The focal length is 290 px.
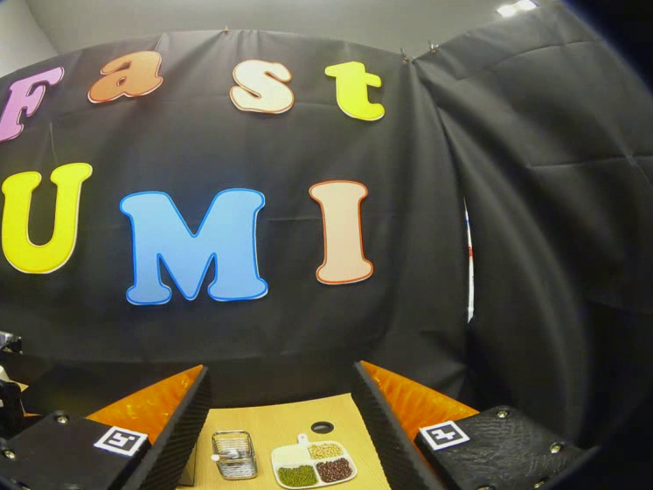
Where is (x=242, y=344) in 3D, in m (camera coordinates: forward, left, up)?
(0.615, 0.195, -0.274)

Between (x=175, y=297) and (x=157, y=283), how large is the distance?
0.057 m

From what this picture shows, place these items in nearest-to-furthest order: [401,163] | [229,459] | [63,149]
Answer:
1. [229,459]
2. [63,149]
3. [401,163]

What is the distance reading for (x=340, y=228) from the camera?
0.707 meters

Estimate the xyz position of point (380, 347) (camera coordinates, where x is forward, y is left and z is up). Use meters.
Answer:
(0.739, -0.164, -0.325)

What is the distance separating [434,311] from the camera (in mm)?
757

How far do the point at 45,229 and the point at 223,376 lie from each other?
0.623 m

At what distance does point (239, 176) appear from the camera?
0.619 meters

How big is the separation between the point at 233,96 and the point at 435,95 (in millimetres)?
664

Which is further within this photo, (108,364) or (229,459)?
(108,364)

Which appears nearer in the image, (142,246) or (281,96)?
(142,246)

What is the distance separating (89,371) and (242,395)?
1.380 feet

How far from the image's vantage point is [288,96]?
0.669 m

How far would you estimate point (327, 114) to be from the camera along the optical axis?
70.8 cm

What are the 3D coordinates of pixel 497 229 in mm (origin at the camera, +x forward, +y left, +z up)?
(677, -484, 50)

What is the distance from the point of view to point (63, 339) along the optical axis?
1.396ft

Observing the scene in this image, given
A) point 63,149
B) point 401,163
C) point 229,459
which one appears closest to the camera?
point 229,459

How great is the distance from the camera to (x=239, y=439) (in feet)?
1.336

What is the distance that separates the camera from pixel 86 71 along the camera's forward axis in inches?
16.60

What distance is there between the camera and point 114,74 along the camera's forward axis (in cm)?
46.8

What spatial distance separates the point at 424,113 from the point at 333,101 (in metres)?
0.318

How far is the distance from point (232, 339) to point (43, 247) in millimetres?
555

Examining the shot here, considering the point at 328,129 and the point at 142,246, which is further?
the point at 328,129
